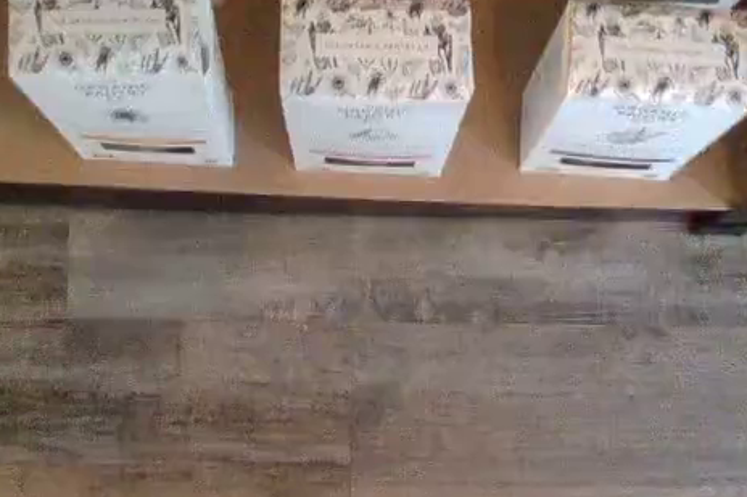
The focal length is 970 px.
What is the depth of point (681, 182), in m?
0.80
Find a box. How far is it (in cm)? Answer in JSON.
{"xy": [375, 69], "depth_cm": 61.1}
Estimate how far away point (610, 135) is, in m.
0.69
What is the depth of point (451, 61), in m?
0.61
